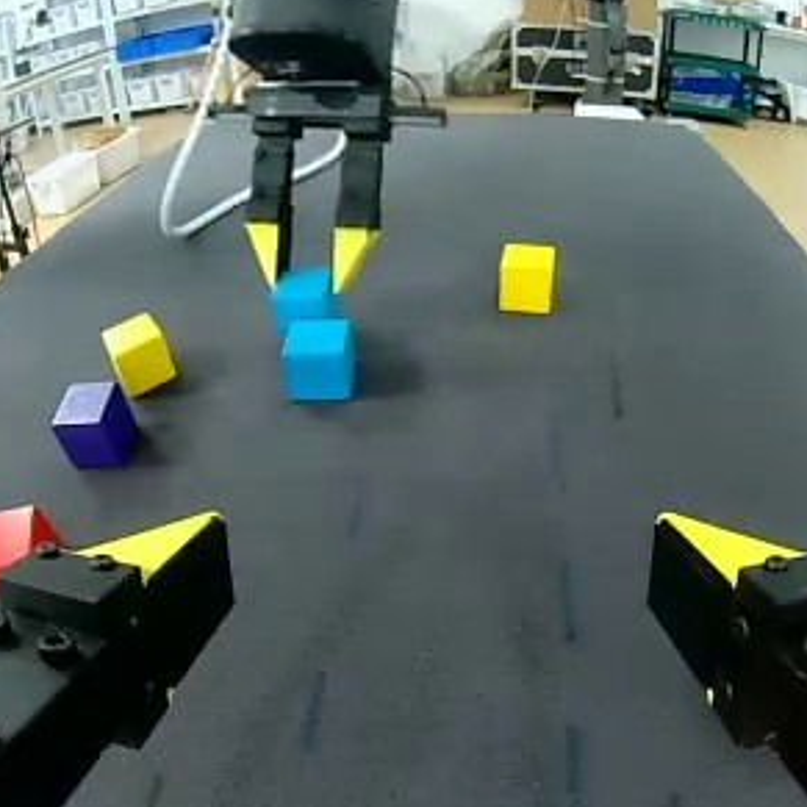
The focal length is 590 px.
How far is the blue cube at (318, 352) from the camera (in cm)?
29.5
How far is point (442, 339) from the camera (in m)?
0.327
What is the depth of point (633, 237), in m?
0.432
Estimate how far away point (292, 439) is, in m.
0.261
